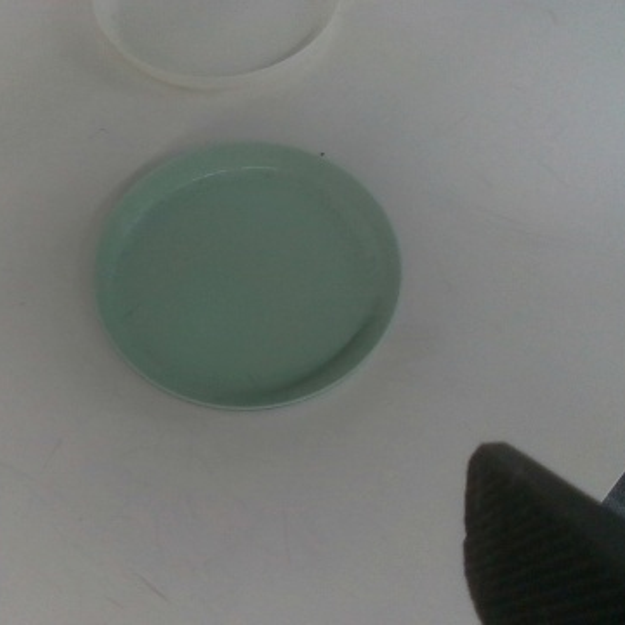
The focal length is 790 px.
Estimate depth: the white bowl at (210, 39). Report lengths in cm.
Estimated at 62.6 cm.
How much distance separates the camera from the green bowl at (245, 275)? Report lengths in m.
The camera is 0.505 m from the green bowl at (245, 275).
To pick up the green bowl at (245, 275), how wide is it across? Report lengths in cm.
About 19.2 cm, judging by the image.
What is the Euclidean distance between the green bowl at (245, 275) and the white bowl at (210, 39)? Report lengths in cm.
It comes to 22.9 cm.
